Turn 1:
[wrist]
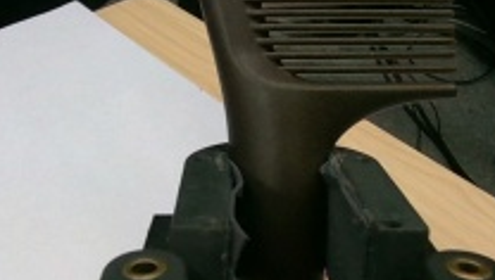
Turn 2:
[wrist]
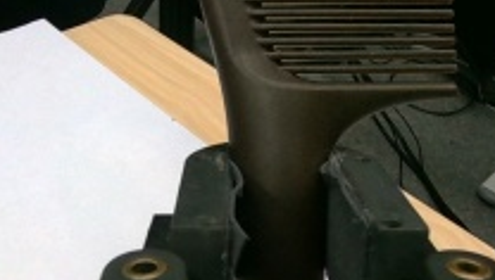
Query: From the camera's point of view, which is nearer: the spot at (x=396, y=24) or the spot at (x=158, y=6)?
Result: the spot at (x=396, y=24)
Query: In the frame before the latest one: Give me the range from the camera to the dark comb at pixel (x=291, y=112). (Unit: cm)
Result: approx. 8.1cm
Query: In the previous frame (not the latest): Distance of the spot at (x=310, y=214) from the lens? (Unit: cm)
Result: approx. 8.6cm
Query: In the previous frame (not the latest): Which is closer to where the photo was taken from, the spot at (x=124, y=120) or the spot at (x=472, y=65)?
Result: the spot at (x=124, y=120)
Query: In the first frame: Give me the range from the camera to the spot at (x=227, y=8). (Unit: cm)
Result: approx. 8.2cm
